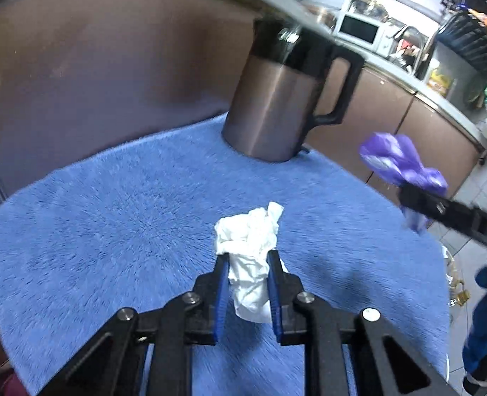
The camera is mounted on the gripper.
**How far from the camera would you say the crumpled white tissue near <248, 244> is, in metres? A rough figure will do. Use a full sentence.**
The range from the camera to the crumpled white tissue near <248, 244> is 0.12 m.

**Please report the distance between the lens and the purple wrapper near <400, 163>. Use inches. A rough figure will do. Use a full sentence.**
The purple wrapper near <400, 163> appears at a camera distance of 6 in.

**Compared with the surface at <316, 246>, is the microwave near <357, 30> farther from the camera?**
yes

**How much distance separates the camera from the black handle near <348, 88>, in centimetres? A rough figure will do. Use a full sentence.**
From the lens, the black handle near <348, 88> is about 32 cm away.

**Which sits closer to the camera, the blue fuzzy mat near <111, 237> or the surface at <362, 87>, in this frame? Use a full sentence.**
Of the blue fuzzy mat near <111, 237> and the surface at <362, 87>, the camera is closer to the blue fuzzy mat near <111, 237>.

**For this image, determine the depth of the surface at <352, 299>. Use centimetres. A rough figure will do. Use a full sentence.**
The surface at <352, 299> has a depth from the camera of 20 cm.

